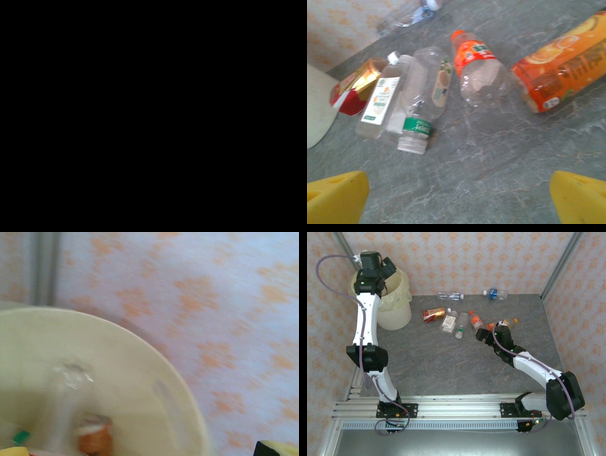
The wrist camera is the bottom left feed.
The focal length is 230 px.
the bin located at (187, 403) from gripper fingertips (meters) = 0.161
